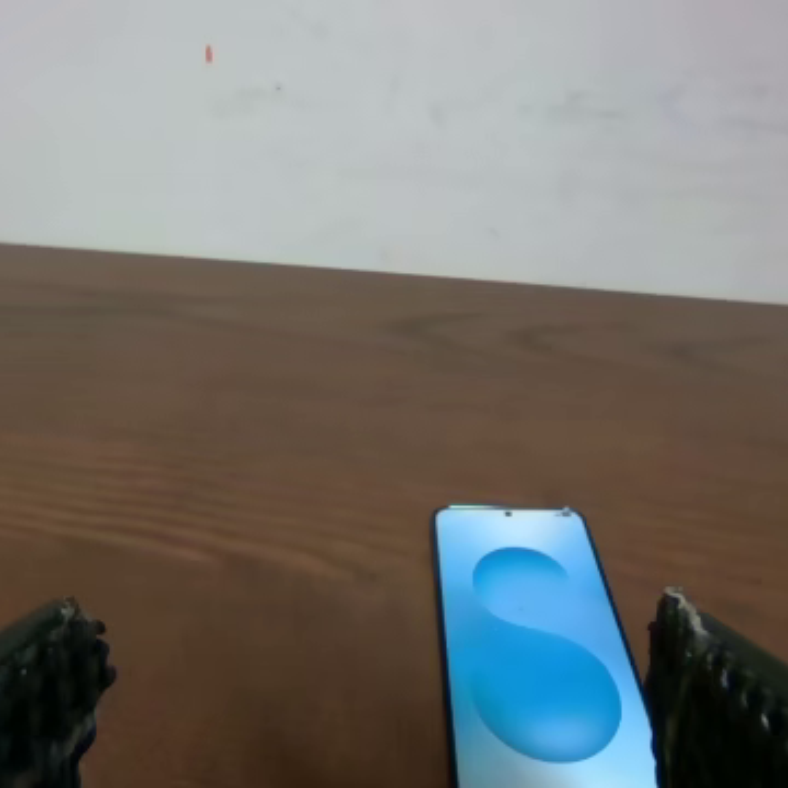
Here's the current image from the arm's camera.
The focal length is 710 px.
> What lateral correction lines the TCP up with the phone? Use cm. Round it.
6 centimetres right.
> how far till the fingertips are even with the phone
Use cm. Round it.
12 centimetres.
